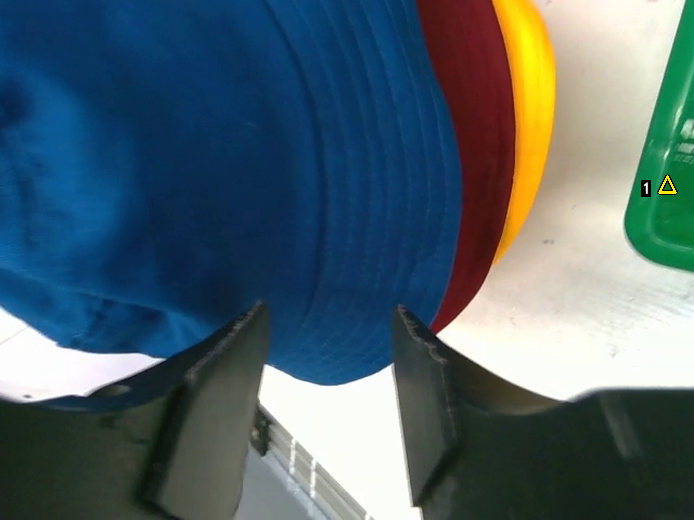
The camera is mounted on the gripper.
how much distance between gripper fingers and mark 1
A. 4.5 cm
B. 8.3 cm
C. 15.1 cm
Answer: C
